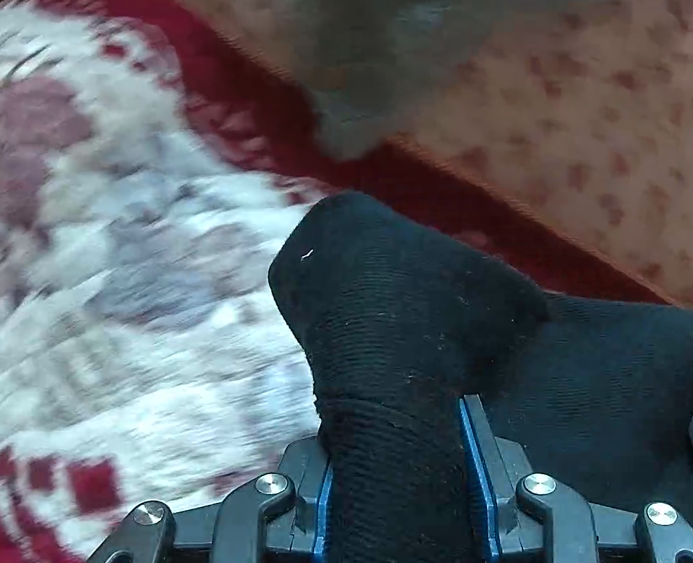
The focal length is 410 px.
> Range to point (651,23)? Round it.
about 32 centimetres
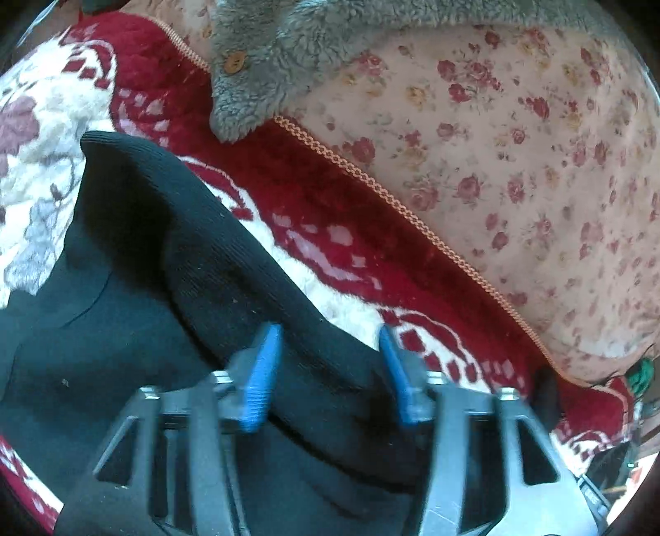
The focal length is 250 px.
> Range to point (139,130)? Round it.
about 19 centimetres
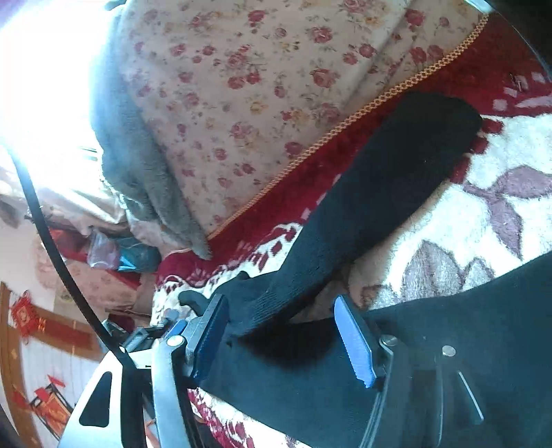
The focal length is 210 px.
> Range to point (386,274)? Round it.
about 14 centimetres
